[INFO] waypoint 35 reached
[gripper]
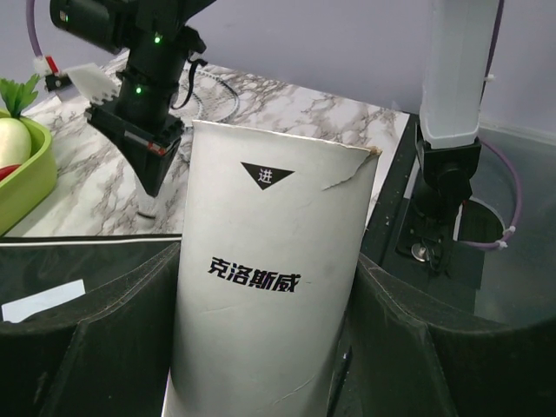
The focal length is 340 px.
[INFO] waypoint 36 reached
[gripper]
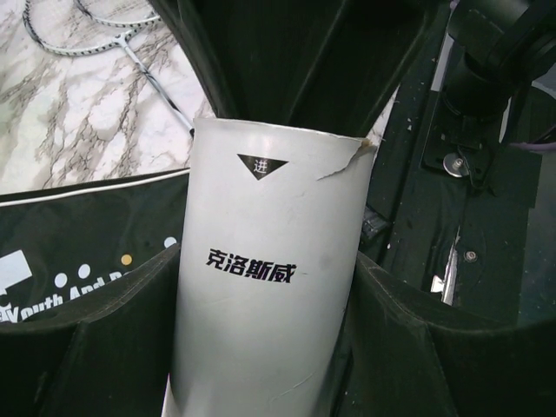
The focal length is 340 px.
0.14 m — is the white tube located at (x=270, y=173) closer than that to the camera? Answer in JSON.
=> {"estimate": true}
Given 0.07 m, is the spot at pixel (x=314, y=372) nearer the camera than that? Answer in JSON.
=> {"estimate": false}
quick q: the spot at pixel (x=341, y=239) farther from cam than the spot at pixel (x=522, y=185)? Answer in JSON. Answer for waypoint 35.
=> {"estimate": false}
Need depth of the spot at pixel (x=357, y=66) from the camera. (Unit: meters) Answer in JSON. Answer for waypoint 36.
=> {"estimate_m": 0.095}
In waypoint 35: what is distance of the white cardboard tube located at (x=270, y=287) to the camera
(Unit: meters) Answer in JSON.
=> {"estimate_m": 0.093}
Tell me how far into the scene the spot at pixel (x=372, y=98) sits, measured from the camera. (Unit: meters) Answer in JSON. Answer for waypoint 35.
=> {"estimate_m": 0.745}
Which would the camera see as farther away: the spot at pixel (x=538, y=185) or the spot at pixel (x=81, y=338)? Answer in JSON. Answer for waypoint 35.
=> {"estimate": "spot at pixel (x=538, y=185)"}
